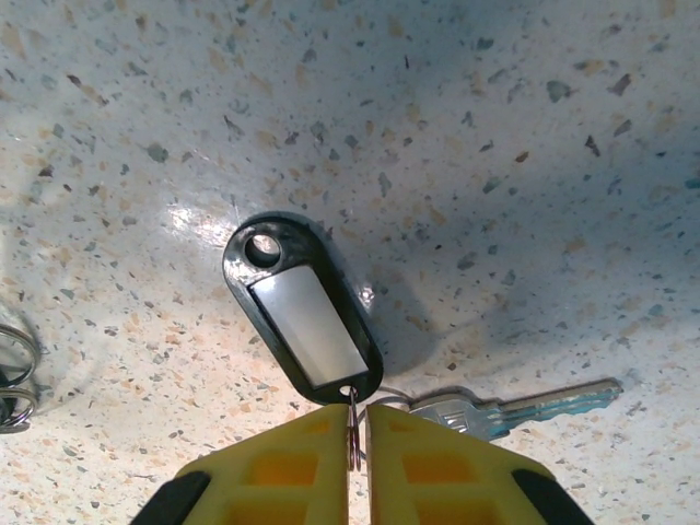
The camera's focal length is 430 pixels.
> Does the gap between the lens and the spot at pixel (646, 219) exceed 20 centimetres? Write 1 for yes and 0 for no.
0
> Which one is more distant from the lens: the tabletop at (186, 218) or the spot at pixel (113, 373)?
The spot at pixel (113, 373), it's more distant.
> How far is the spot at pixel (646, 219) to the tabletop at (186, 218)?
Best guess: 8.9 centimetres.
